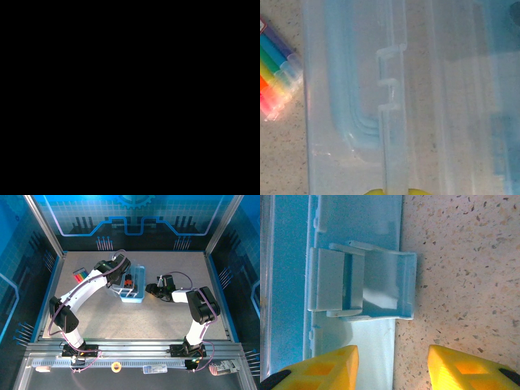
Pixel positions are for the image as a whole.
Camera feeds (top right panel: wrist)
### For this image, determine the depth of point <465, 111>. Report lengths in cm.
roughly 28.9 cm

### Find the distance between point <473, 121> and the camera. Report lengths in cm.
roughly 28.4 cm

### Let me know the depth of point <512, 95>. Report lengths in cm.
roughly 26.6 cm

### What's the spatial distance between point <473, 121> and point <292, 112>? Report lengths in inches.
roughly 9.4 in

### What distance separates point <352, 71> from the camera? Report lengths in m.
roughly 0.343 m

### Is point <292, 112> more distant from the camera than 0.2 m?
yes

